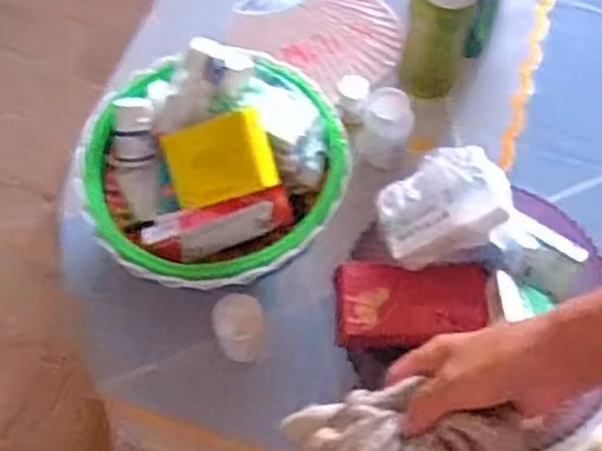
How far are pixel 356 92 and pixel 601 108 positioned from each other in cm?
31.0

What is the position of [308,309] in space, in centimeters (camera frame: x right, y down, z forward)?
(1.0, 8.5, 83.8)

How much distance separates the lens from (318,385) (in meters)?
0.840

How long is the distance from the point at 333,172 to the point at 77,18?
3.196 feet

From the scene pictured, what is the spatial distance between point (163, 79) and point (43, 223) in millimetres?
680

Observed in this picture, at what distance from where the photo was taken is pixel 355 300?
0.702 metres

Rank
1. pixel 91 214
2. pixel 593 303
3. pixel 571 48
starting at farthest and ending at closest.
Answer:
pixel 571 48 → pixel 91 214 → pixel 593 303

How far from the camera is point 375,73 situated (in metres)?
0.947

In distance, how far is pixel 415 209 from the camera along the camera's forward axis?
693 millimetres

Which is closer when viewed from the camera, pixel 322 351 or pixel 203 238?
pixel 203 238

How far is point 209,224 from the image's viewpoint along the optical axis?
76.0cm

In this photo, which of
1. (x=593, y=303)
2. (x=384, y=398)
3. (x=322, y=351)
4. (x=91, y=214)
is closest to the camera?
(x=593, y=303)

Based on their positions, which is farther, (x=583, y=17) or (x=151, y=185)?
(x=583, y=17)

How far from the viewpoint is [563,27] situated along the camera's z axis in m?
0.974

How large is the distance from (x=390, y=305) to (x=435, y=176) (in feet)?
0.397

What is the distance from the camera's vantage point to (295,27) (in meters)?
0.977

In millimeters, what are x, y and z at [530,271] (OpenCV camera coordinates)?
(223, 44, 745)

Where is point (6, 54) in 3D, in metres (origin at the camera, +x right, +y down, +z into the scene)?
(-0.564, -0.334, 1.537)

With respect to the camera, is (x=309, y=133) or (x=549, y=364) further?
(x=309, y=133)

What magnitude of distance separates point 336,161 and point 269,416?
0.878 feet

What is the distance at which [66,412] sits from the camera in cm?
128.5

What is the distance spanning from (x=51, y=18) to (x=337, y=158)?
3.243 feet

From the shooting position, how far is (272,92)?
76.2 centimetres
